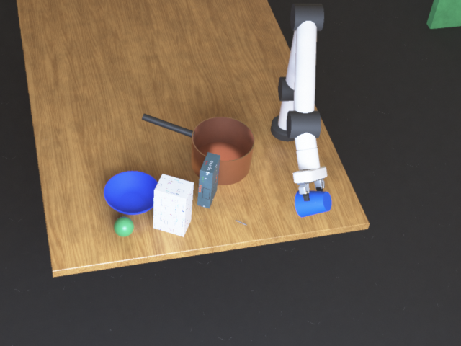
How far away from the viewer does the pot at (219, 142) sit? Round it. 2.8 m
